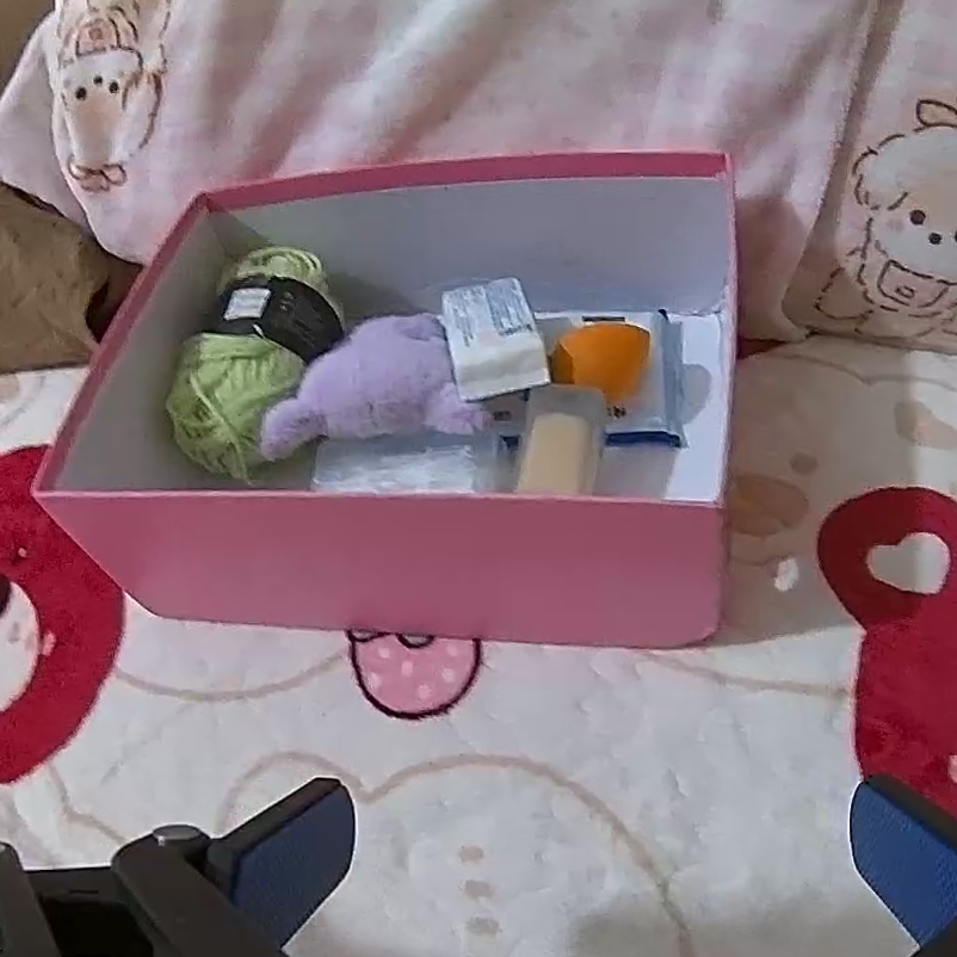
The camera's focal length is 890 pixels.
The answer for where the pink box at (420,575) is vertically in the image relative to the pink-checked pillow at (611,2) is down.
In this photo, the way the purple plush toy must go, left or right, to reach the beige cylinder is right.
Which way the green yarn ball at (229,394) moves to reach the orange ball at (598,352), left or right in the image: right.
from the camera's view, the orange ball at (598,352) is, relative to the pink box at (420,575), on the right.
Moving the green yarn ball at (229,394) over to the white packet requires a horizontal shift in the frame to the right.
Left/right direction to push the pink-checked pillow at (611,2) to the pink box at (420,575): left.
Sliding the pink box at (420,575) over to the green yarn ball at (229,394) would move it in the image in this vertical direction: up.
